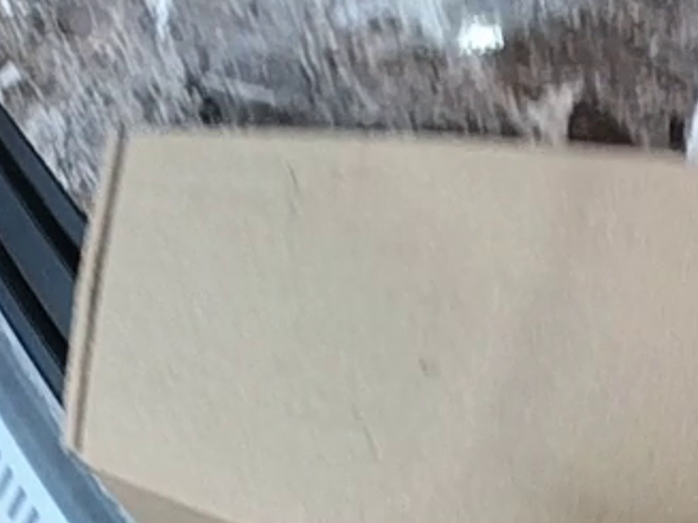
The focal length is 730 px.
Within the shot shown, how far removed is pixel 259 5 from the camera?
0.236m

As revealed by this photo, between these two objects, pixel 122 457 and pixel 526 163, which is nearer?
pixel 526 163

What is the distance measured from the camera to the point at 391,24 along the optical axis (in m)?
0.212

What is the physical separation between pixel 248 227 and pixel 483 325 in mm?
59

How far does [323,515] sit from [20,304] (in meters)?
0.182

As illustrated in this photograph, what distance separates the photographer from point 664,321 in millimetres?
121

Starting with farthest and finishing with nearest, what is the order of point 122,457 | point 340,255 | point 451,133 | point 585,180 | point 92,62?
point 92,62 → point 451,133 → point 122,457 → point 340,255 → point 585,180

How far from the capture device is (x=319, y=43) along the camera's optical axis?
8.78 inches

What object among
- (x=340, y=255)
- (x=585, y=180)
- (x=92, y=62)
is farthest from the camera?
(x=92, y=62)

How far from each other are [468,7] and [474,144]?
78 mm

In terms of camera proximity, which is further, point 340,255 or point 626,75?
point 626,75

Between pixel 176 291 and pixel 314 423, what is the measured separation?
0.048 metres

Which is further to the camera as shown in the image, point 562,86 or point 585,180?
point 562,86

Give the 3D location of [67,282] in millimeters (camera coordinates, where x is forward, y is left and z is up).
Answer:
(262, 106, -8)

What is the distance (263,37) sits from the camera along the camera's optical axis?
0.233 metres

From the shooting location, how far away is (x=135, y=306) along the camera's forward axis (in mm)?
177

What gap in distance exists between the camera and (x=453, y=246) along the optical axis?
0.142 metres

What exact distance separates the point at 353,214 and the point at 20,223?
18.5 centimetres

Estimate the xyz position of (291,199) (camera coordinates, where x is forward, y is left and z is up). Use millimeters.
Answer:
(160, 13, 14)

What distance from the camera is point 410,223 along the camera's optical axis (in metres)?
0.147

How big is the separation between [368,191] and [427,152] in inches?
0.59

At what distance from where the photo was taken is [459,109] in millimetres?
200

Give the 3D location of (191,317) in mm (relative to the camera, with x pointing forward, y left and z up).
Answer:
(169, 37, -13)
